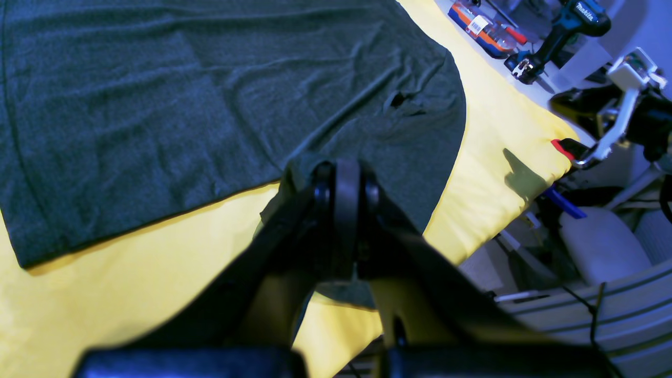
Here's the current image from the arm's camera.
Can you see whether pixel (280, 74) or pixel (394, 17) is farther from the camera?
pixel (394, 17)
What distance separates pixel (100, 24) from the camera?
approximately 27.9 centimeters
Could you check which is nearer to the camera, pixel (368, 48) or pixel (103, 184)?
pixel (103, 184)
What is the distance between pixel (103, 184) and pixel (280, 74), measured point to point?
approximately 23.2 centimeters
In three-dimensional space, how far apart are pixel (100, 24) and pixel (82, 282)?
approximately 25.7 centimeters
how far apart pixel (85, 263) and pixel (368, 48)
approximately 47.7 centimeters
